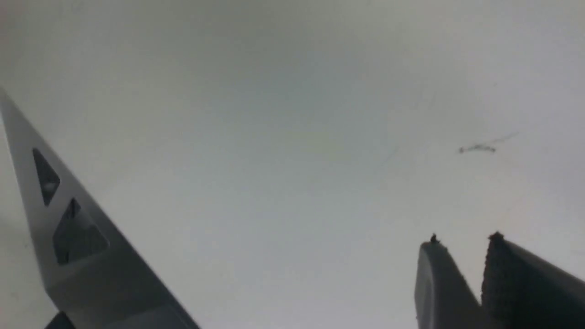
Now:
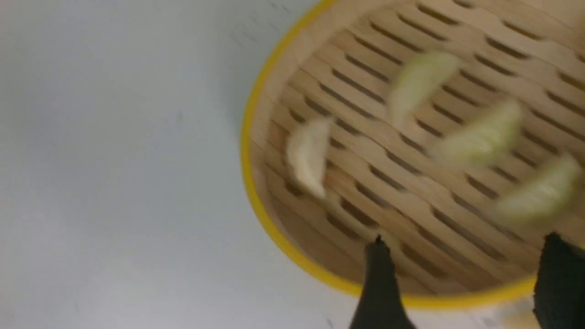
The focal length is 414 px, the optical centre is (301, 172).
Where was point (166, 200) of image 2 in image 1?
out of view
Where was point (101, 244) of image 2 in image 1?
out of view
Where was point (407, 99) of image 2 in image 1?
out of view
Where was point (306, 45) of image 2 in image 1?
out of view
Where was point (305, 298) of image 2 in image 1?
out of view
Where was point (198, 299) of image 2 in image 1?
out of view
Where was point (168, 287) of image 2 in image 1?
out of view
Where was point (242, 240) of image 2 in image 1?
out of view
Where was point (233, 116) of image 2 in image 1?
out of view
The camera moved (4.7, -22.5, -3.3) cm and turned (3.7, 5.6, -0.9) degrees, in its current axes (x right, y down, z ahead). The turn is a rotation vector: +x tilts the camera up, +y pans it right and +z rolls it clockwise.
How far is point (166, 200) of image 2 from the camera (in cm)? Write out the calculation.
Match in image 1: out of view, so can't triangulate
Estimated depth ≈ 33.3 cm
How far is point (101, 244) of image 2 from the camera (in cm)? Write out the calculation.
Match in image 1: out of view, so can't triangulate
Estimated depth ≈ 33.8 cm
